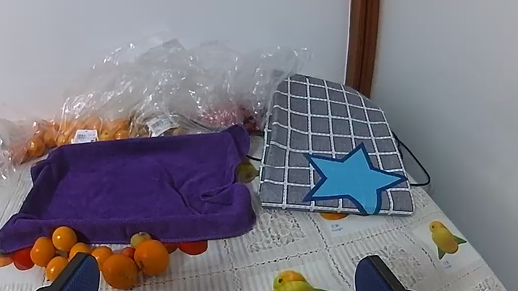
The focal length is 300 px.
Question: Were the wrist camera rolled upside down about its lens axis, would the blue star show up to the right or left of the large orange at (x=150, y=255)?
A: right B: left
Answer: B

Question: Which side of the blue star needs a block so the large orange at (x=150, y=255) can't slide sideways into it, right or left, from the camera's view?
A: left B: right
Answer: A

